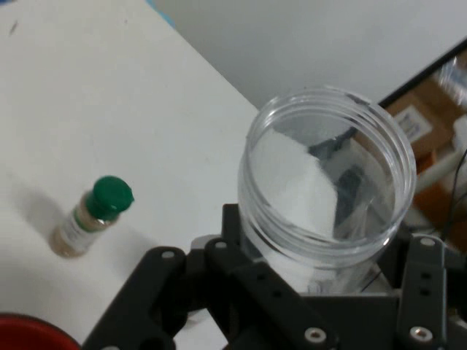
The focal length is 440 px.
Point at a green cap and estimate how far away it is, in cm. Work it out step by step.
Pixel: (111, 196)
Endpoints: (91, 215), (124, 182)
Apparent span = sqrt((124 - 91)^2 + (215 - 182)^2) = 47 px
Real span: about 4.0 cm
Depth = focal length * real span / apparent span = 440 * 4.0 / 47 = 37.4 cm
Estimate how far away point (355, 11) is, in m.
0.979
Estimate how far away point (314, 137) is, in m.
0.188
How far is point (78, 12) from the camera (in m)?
0.647
